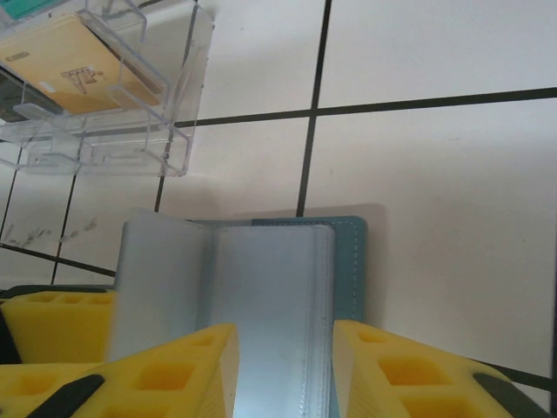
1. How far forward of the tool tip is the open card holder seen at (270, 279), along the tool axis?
approx. 57 millimeters
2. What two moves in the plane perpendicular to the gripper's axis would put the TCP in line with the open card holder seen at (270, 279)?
left: 6 millimeters, down: 23 millimeters
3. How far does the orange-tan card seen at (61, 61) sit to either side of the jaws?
left: 117 millimeters
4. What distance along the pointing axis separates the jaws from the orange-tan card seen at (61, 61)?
approx. 127 millimeters
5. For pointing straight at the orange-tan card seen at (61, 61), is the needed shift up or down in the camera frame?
up
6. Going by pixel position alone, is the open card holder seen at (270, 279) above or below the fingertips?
above
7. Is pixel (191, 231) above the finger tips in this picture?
yes
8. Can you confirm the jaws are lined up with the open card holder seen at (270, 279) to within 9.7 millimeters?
no
